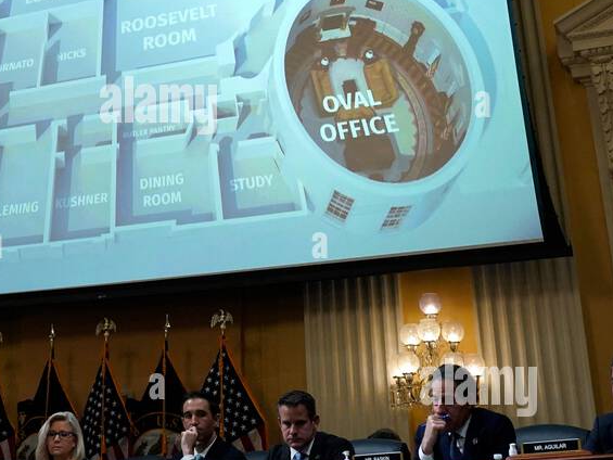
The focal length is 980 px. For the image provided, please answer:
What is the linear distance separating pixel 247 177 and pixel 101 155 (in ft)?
3.21

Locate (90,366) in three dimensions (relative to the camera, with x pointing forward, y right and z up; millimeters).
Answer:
(6170, -1361, -862)

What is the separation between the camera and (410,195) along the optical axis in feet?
17.6

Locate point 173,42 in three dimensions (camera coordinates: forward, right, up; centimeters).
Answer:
(596, -82, 115)

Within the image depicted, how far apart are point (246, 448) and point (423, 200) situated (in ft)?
5.61

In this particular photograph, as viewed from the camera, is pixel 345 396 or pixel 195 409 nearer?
pixel 195 409

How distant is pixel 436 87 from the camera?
18.0ft

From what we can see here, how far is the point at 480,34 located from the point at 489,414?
2290 mm

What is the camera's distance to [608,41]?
5706 mm

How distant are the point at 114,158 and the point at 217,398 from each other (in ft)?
5.06

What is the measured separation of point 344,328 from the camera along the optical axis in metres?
5.75

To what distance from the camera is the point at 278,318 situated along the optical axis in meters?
5.98

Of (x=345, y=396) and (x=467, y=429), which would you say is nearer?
(x=467, y=429)

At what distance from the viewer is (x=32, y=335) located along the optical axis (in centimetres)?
634

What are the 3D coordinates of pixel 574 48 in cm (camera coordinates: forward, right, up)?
(577, 149, 103)

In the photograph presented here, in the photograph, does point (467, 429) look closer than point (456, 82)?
Yes

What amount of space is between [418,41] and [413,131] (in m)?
0.53

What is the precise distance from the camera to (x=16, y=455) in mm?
6050

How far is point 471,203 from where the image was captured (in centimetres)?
527

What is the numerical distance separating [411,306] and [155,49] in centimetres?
217

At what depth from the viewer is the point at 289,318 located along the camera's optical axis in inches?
235
